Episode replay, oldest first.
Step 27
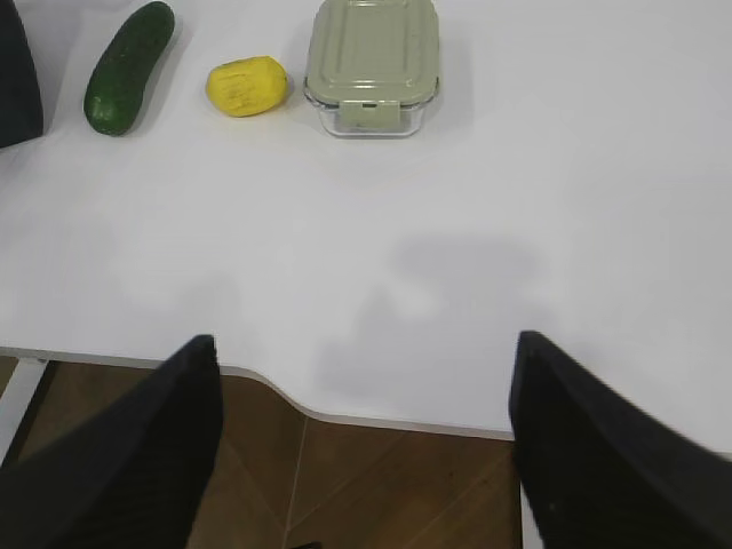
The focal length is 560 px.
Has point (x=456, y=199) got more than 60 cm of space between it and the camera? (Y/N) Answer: N.
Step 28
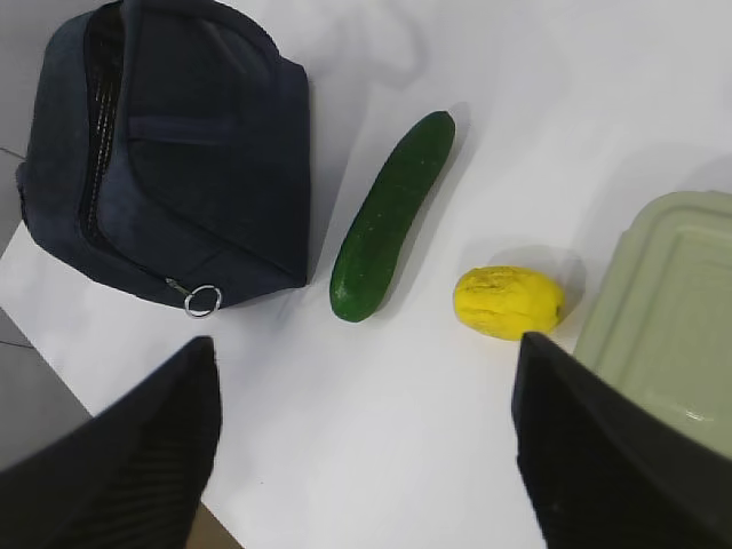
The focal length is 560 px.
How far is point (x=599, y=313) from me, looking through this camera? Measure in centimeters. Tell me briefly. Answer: Along the camera's viewing axis, point (x=599, y=313) is 28.9 cm out.
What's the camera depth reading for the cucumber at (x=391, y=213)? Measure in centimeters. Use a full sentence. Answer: From the lens, the cucumber at (x=391, y=213) is about 41.3 cm away.
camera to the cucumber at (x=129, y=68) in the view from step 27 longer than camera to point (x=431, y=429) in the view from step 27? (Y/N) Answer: Y.
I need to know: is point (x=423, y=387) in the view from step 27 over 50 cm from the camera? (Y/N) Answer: N.
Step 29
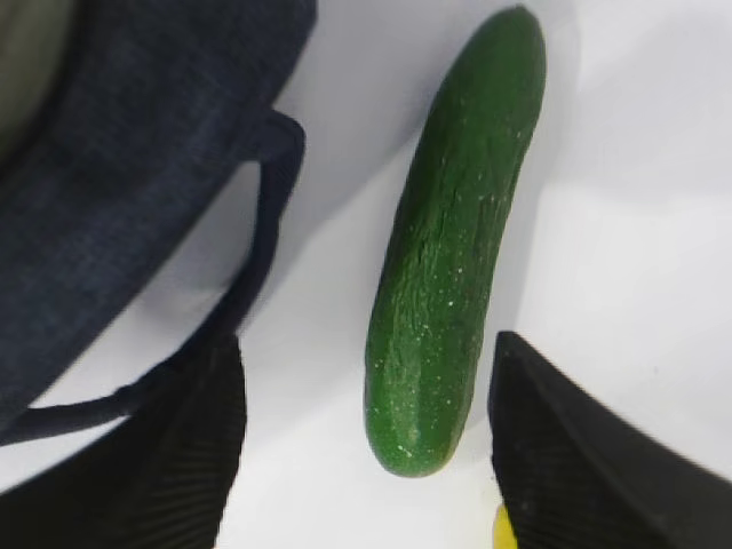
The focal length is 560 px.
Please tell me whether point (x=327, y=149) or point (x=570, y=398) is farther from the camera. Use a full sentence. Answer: Depth comparison of point (x=327, y=149) and point (x=570, y=398): the farther is point (x=327, y=149).
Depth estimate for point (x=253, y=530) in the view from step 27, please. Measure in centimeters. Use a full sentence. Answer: The depth of point (x=253, y=530) in the view from step 27 is 101.2 cm.
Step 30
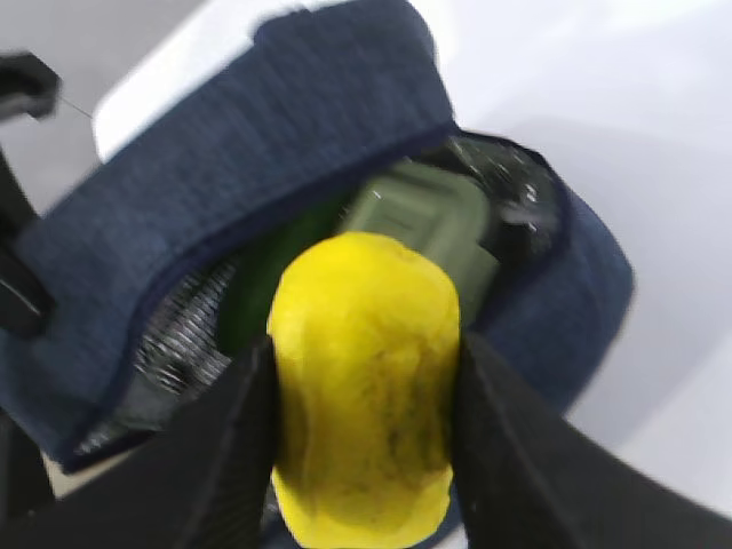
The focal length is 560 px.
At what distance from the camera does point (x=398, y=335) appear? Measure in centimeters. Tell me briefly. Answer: Along the camera's viewing axis, point (x=398, y=335) is 10.4 cm out.
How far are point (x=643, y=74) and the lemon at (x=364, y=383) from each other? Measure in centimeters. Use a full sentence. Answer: Between point (x=643, y=74) and the lemon at (x=364, y=383), the distance is 34.1 cm.
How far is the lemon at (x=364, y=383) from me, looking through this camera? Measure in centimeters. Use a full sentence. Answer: Judging by eye, the lemon at (x=364, y=383) is 10.2 cm from the camera.
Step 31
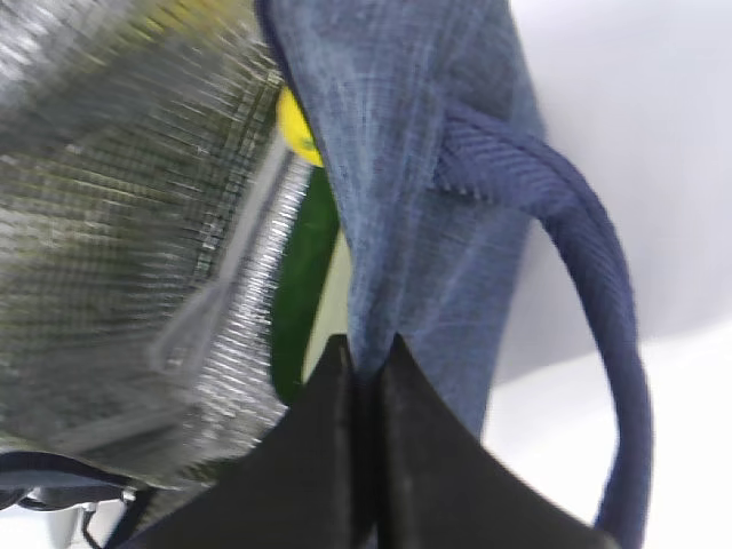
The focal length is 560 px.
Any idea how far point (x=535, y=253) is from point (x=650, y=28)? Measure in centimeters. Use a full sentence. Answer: A string stretched from point (x=535, y=253) to point (x=650, y=28) would measure 10.4 cm.
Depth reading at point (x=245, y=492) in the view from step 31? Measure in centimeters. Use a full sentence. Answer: The range from the camera to point (x=245, y=492) in the view from step 31 is 6.6 cm.
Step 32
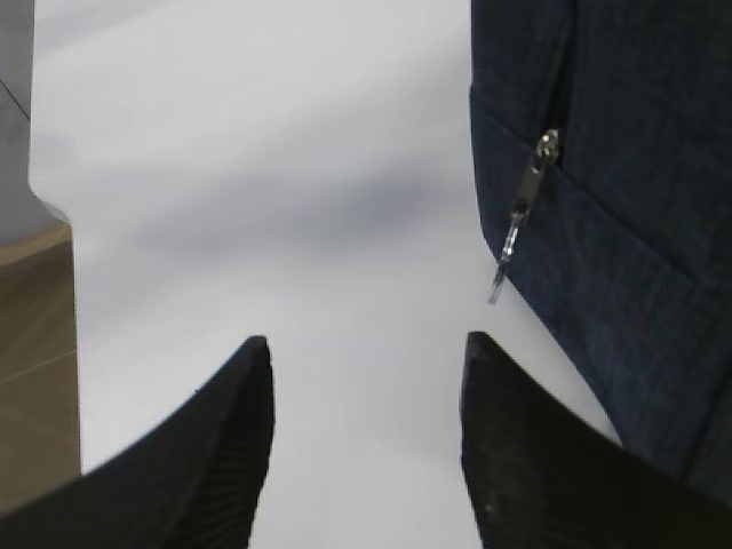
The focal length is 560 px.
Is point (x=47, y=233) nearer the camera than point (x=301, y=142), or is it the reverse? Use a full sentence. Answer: Comparing how far point (x=47, y=233) and point (x=301, y=142) are from the camera, the nearer is point (x=301, y=142).
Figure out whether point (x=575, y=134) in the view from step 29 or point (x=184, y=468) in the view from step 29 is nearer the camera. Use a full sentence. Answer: In the comparison between point (x=184, y=468) in the view from step 29 and point (x=575, y=134) in the view from step 29, the closer to the camera is point (x=184, y=468) in the view from step 29.
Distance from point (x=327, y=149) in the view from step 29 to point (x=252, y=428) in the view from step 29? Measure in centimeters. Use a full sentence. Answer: In the real scene, point (x=252, y=428) in the view from step 29 and point (x=327, y=149) in the view from step 29 are separated by 14.7 cm, point to point.
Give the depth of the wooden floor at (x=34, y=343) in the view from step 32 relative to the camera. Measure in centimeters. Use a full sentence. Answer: From the lens, the wooden floor at (x=34, y=343) in the view from step 32 is about 121.6 cm away.
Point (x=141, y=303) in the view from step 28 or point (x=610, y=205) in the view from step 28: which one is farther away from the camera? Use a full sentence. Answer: Between point (x=610, y=205) in the view from step 28 and point (x=141, y=303) in the view from step 28, the one that lies farther from the camera is point (x=141, y=303) in the view from step 28.
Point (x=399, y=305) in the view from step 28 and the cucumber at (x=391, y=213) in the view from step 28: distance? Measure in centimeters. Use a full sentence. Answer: The real-world distance between point (x=399, y=305) in the view from step 28 and the cucumber at (x=391, y=213) in the view from step 28 is approximately 7.0 cm.
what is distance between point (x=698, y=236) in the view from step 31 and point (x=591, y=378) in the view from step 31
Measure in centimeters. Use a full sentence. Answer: The 3D distance between point (x=698, y=236) in the view from step 31 and point (x=591, y=378) in the view from step 31 comes to 7.0 cm.
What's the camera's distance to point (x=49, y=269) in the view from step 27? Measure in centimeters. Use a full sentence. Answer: From the lens, point (x=49, y=269) in the view from step 27 is about 41.8 cm away.
